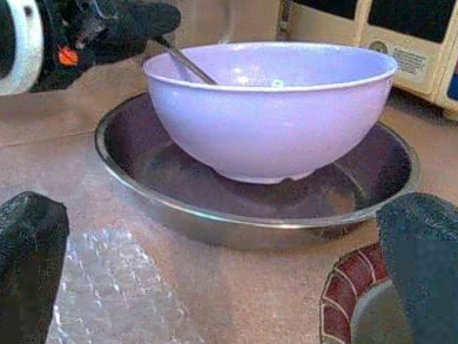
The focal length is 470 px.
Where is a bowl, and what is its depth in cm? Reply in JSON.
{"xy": [270, 109], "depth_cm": 21.6}
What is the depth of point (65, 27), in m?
0.248
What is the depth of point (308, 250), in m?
0.235
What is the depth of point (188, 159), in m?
0.294
